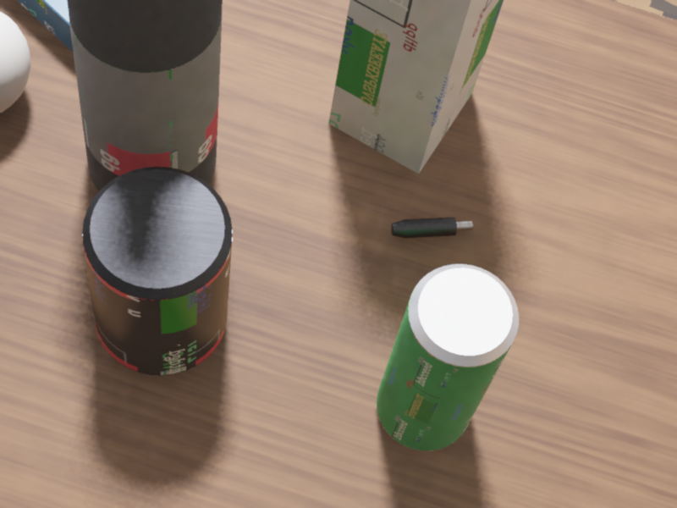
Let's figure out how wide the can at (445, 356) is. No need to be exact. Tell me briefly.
Edge to edge, the can at (445, 356) spans 5 cm.
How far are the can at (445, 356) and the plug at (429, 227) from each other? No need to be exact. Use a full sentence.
In the real scene, the can at (445, 356) and the plug at (429, 227) are separated by 18 cm, point to point.
